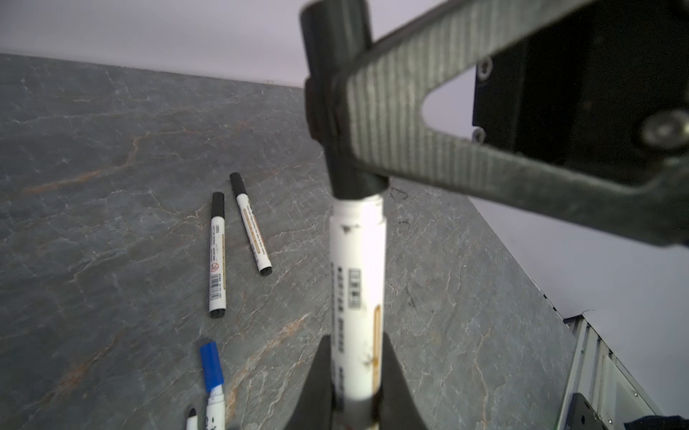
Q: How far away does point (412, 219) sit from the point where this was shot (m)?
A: roughly 0.461 m
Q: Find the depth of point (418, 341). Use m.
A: roughly 0.327 m
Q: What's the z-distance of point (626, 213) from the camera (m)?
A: roughly 0.050 m
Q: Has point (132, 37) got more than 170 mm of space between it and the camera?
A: yep
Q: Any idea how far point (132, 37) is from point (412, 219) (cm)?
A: roughly 50.8 cm
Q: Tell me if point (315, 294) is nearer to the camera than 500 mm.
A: yep
